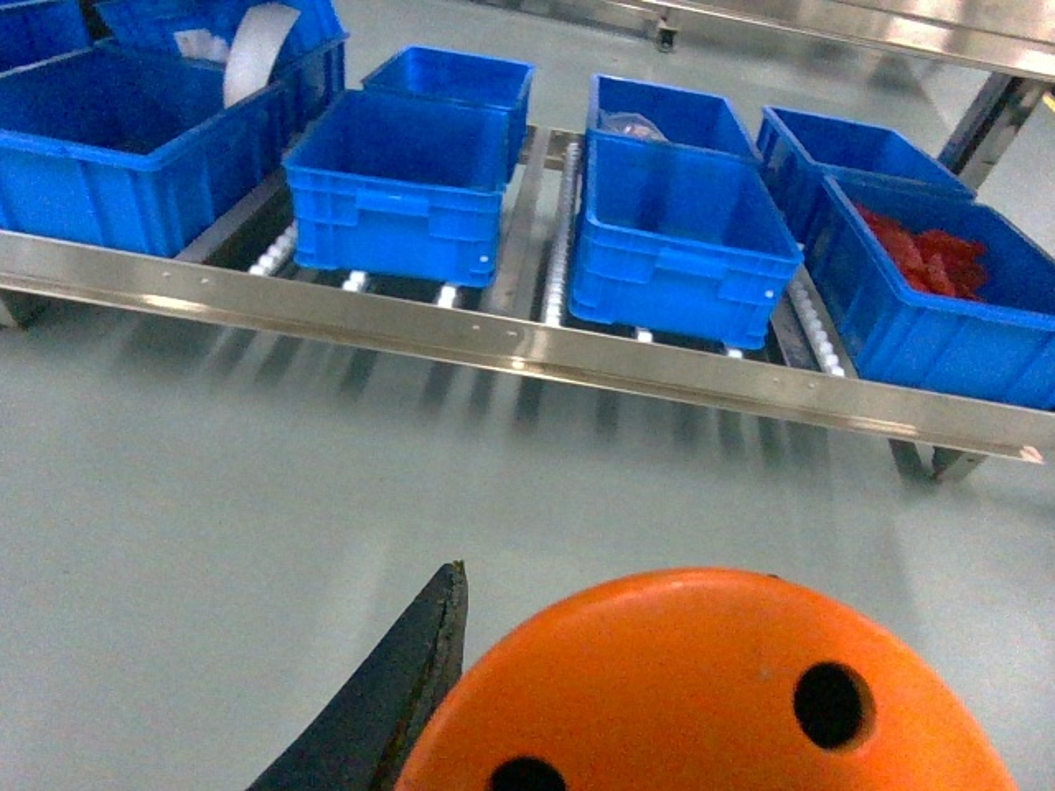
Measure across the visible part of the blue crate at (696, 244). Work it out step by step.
Actual span ≈ 32.3 cm
Edges: (580, 223), (798, 263)
Span in pixels = √((798 - 580)² + (263 - 223)²) = 222 px
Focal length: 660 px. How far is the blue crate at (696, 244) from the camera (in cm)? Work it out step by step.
Distance = focal length × actual span / span in pixels = 660 × 32.3 / 222 = 96.0 cm
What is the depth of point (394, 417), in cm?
128.4
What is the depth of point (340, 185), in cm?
94.2
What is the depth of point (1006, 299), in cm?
120.6
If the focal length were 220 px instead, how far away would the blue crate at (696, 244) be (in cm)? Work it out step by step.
Distance = focal length × actual span / span in pixels = 220 × 32.3 / 222 = 32.0 cm
